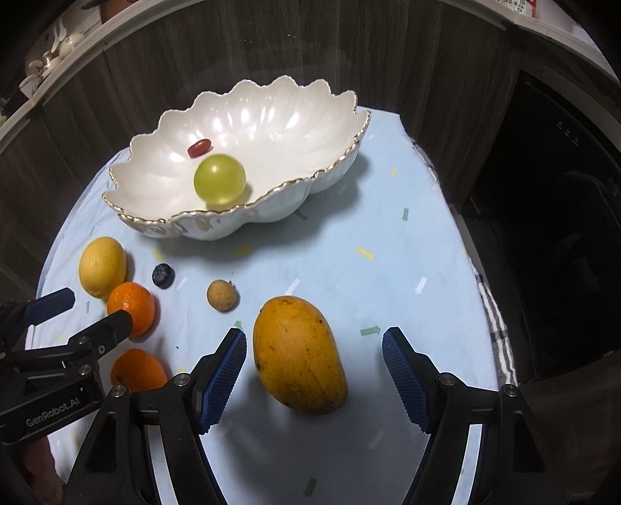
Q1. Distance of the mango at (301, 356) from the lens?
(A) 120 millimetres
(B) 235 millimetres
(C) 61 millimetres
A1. (A) 120 millimetres

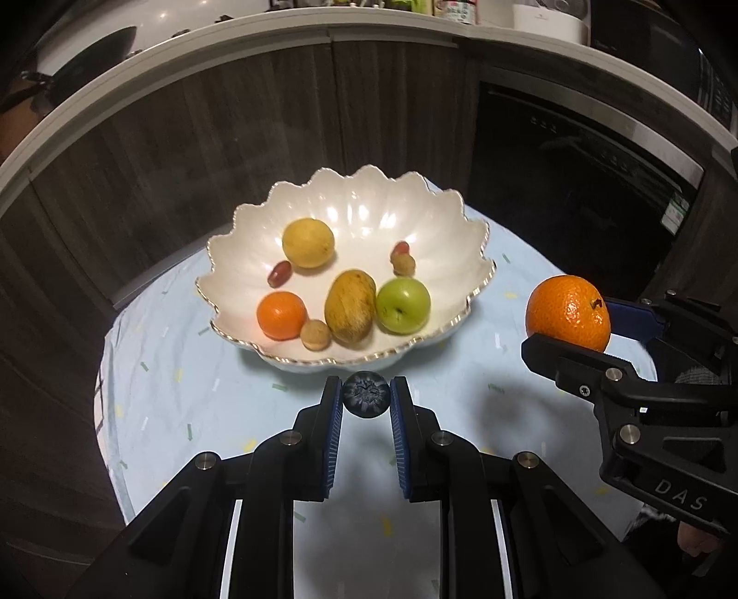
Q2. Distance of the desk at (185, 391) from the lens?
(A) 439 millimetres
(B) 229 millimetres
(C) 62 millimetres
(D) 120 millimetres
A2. (B) 229 millimetres

